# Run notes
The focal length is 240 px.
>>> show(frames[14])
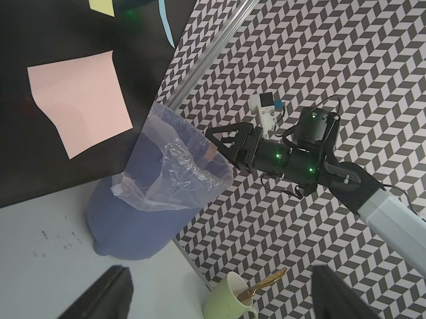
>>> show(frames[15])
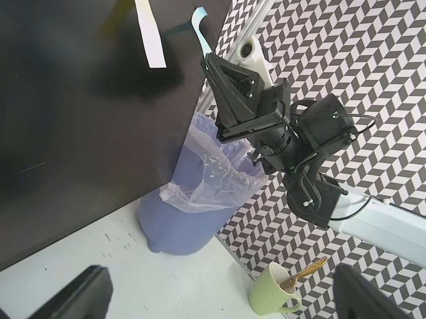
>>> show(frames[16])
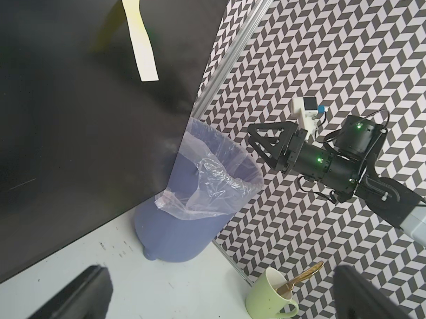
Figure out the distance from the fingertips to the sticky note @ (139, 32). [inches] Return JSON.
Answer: {"result_in": 6.8}
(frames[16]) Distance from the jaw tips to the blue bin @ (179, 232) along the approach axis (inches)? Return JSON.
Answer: {"result_in": 11.7}
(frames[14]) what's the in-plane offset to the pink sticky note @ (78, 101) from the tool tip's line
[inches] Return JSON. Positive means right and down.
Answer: {"right_in": -4.4, "down_in": -0.7}
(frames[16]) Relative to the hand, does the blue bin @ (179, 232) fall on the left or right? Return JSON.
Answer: {"result": "left"}
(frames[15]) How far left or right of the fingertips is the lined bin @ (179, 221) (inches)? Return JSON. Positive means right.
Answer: {"right_in": -2.0}
